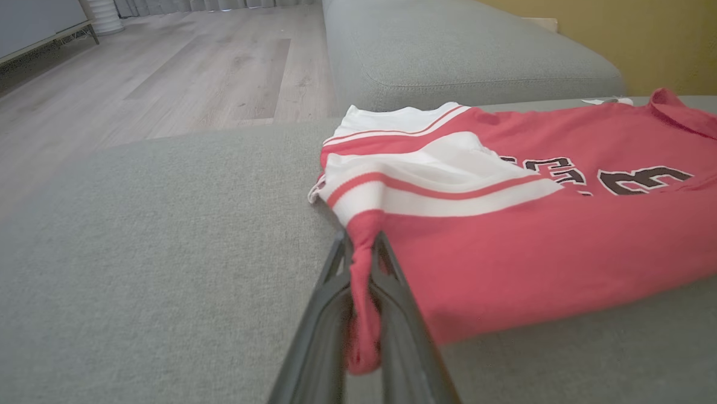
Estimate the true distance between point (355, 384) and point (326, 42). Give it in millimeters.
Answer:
2162 millimetres
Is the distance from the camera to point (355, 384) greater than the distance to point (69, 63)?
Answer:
No
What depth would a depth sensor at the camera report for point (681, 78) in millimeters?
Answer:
527 millimetres
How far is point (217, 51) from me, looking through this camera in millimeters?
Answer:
1905 millimetres
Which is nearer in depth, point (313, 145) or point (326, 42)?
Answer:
Point (313, 145)
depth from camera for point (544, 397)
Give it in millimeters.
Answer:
125 millimetres
